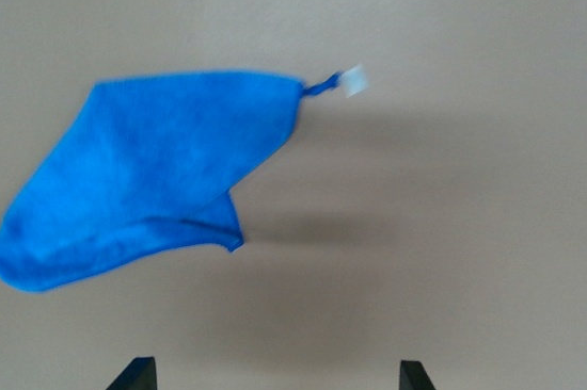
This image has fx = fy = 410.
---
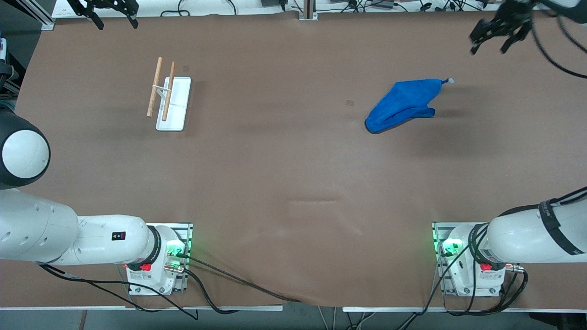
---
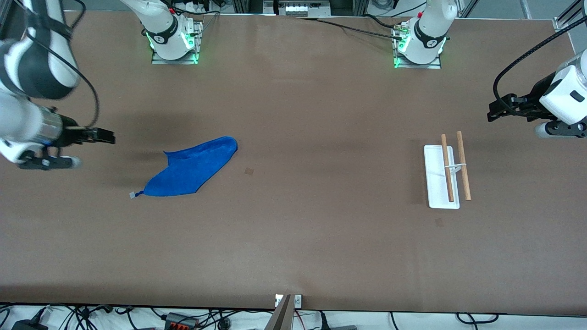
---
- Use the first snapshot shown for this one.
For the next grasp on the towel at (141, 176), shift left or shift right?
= left
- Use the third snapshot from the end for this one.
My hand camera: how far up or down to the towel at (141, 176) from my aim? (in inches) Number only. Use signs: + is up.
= 2.9
